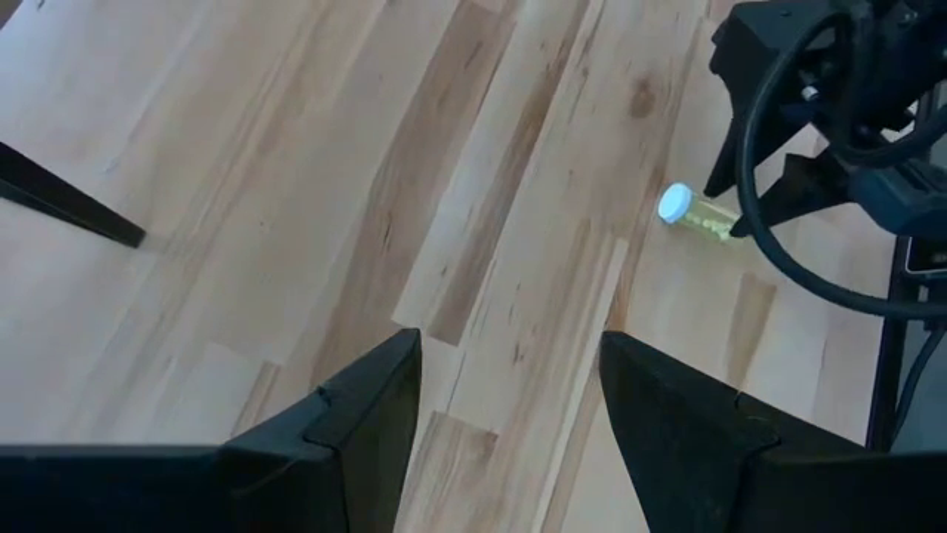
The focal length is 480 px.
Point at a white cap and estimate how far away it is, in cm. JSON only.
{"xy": [678, 194], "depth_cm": 32.8}
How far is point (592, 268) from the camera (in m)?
0.324
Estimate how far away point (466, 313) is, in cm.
29.8
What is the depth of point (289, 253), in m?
0.279
